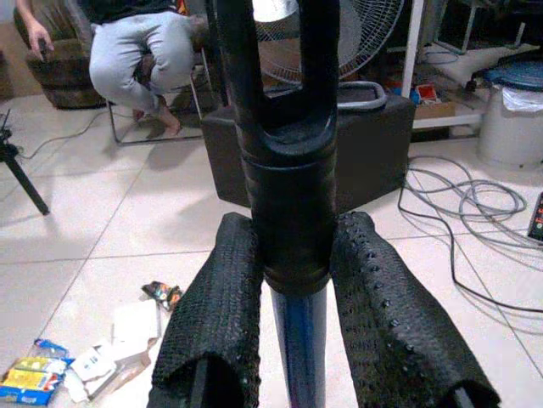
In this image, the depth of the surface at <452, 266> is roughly 85.4 cm.
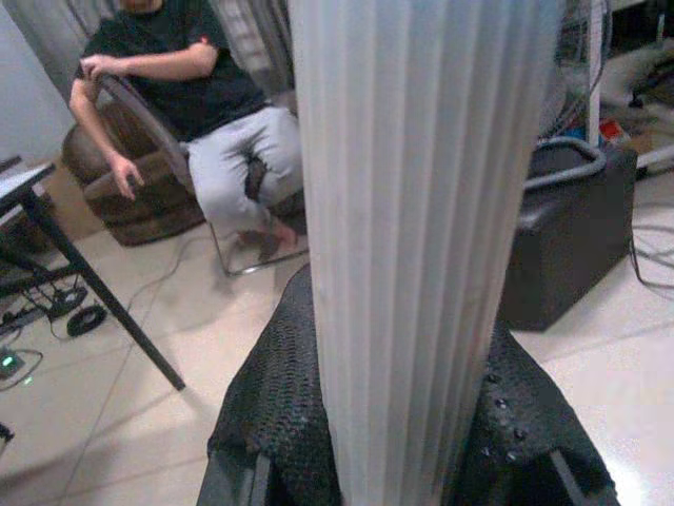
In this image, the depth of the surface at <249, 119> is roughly 131.4 cm.
